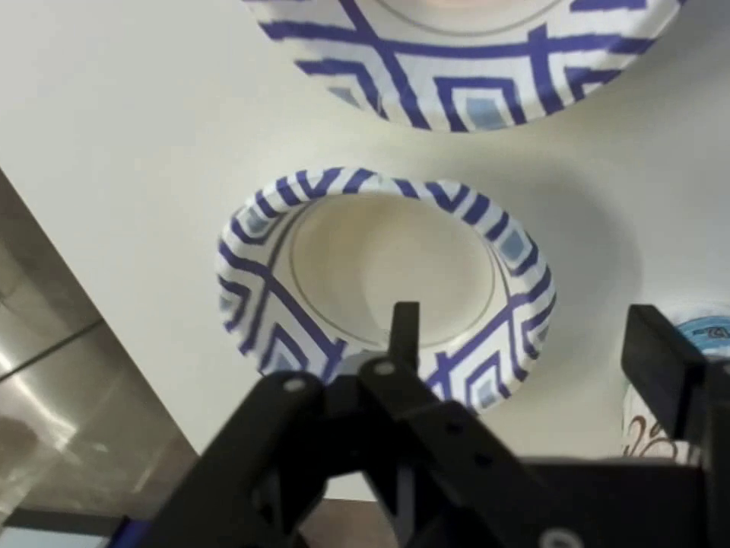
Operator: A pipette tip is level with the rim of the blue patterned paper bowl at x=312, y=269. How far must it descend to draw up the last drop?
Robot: About 4.9 centimetres.
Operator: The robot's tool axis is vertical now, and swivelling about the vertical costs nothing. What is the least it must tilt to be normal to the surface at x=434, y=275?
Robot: About 1°.
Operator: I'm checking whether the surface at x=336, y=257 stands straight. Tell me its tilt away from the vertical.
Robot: About 67°.
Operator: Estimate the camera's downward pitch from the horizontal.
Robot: About 49°.
